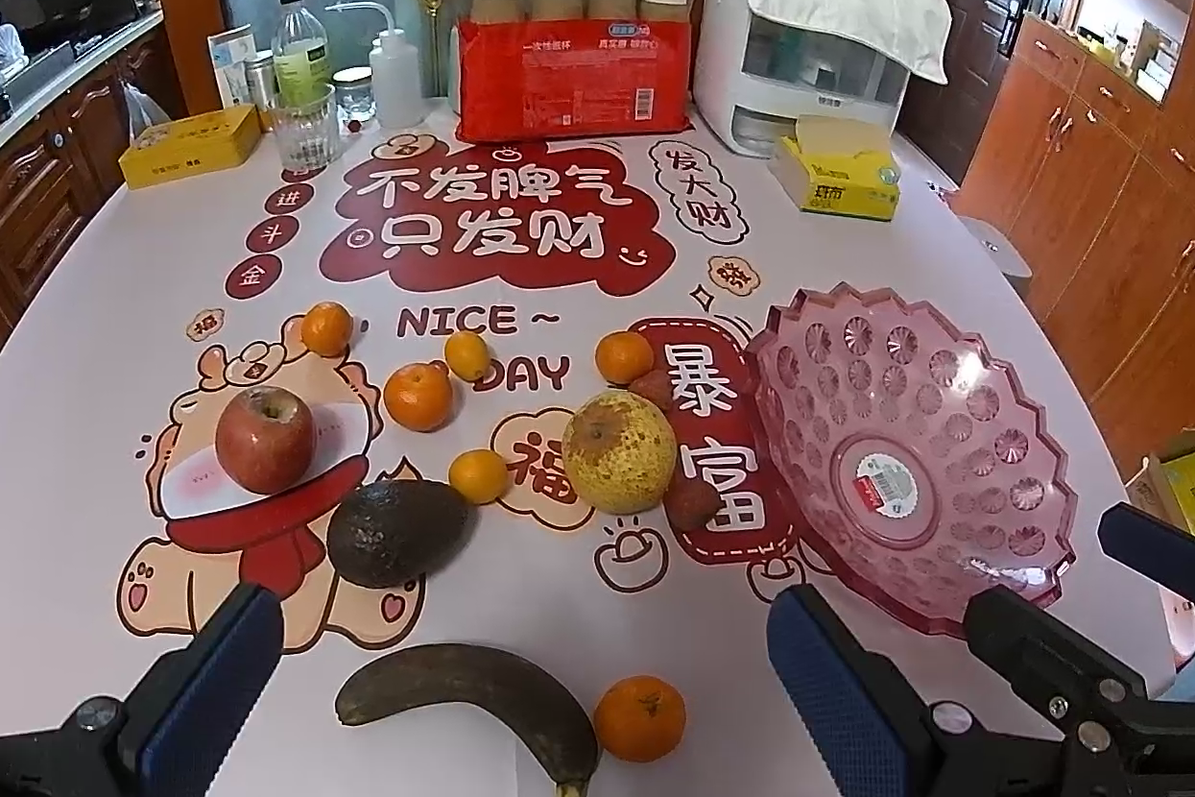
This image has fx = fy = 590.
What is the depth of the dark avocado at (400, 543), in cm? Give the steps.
Physical size ≈ 5.6 cm
Edges: (400, 479), (400, 585)
Size in pixels = 585 − 479 = 106 px
Distance = focal length × physical size / size in pixels = 590 × 5.6 / 106 = 31.2 cm
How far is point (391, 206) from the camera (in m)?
0.551
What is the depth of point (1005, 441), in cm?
33.3
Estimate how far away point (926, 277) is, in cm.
51.2
